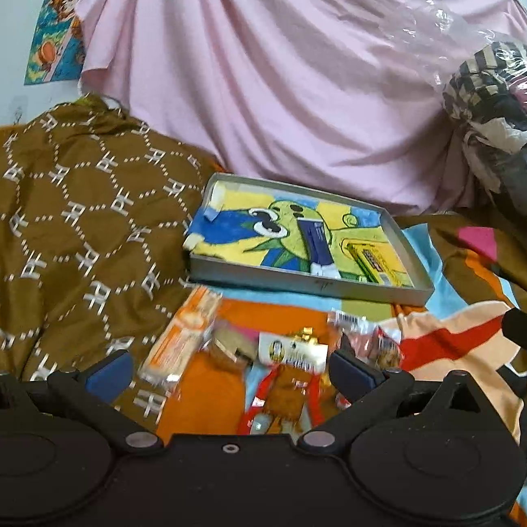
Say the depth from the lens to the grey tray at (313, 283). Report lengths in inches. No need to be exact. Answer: Close to 14 inches.
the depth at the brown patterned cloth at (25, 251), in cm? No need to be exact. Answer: Estimated at 28 centimeters.
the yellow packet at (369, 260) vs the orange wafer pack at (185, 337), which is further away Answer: The yellow packet.
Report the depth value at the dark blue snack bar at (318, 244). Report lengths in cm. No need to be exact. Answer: 45 centimeters, roughly.
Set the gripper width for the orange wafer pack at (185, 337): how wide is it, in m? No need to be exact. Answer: Probably around 0.04 meters.
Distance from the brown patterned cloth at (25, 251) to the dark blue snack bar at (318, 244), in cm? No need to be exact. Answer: 40 centimeters
